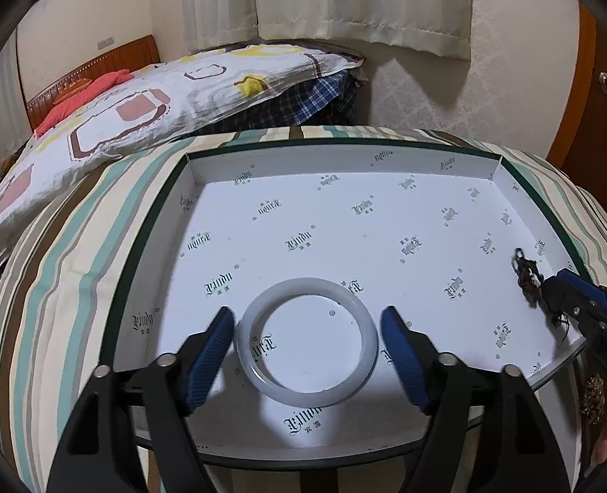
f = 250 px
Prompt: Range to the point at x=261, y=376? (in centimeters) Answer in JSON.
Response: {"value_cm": 10.2}

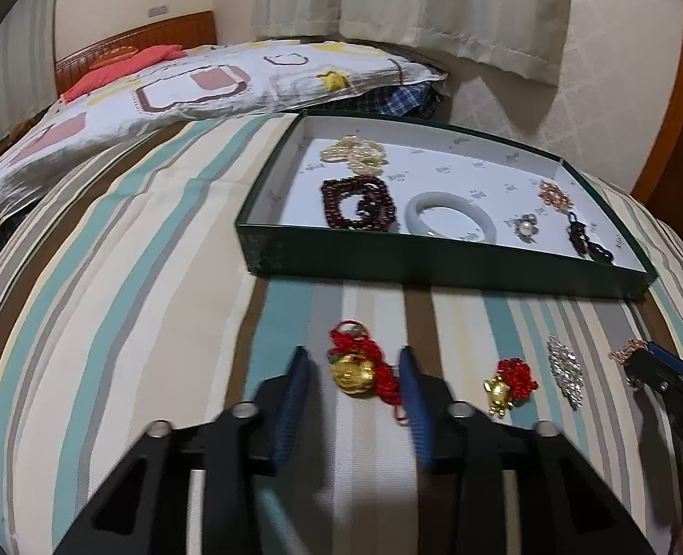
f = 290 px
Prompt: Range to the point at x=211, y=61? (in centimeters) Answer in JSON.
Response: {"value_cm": 63.8}

